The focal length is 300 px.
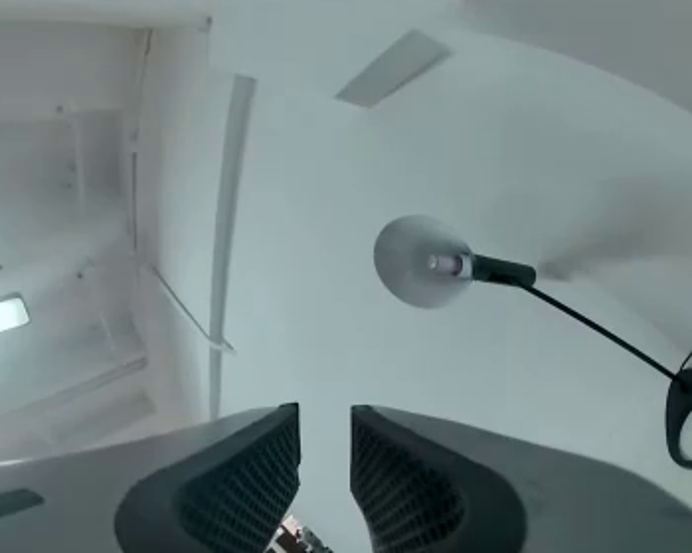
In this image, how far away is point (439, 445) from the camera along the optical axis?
7.8 cm

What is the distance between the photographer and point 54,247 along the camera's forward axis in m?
1.31

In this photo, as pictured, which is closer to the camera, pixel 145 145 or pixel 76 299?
pixel 145 145

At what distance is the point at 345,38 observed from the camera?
450 millimetres

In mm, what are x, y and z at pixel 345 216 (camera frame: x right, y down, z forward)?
(-2, -154, 754)

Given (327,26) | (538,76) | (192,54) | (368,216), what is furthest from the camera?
(192,54)

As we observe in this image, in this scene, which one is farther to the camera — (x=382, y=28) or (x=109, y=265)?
(x=109, y=265)

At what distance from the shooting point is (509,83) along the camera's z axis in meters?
0.44

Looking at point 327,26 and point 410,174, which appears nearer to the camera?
point 327,26

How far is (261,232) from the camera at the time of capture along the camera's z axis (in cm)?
97.7

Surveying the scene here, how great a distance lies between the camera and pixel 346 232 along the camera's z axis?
766 millimetres

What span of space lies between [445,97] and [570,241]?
0.36m

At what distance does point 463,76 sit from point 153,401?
12.865 ft

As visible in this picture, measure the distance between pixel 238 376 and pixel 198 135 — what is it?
111.9cm

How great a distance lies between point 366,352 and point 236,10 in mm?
992

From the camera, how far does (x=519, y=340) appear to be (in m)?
0.58

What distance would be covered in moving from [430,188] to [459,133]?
0.418 ft

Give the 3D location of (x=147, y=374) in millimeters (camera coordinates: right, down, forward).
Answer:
(-1998, 1022, 2610)

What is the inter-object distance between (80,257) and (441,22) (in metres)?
2.16

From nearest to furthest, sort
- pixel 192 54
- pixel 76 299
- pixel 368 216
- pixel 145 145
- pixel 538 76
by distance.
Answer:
pixel 538 76
pixel 368 216
pixel 192 54
pixel 145 145
pixel 76 299

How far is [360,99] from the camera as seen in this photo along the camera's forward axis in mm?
560

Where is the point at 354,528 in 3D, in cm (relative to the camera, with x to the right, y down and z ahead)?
(5.6, 119.0, 118.6)

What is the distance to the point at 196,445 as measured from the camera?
0.07 meters
